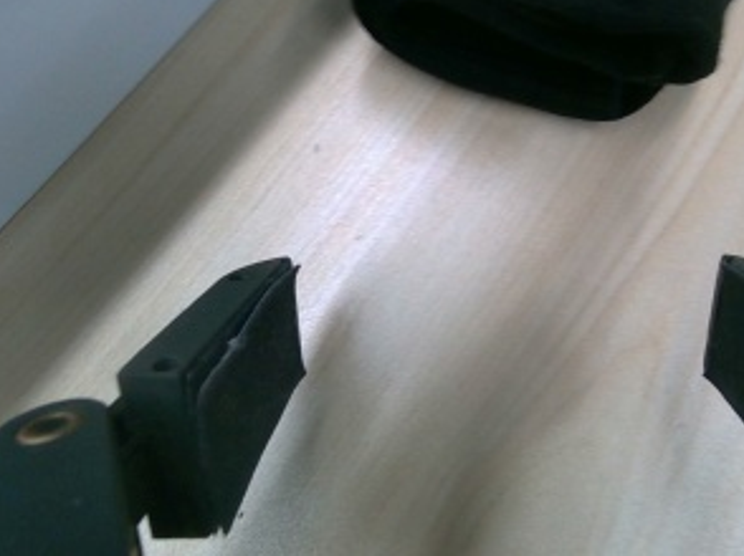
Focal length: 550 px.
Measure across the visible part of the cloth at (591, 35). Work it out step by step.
Physical span ~ 7.3 cm
Edge pixels: (373, 35), (722, 35)
Span in the image = 722 - 373 = 349 px
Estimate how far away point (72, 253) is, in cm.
12.1
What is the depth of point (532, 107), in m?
0.138
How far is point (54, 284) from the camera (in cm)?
11.9
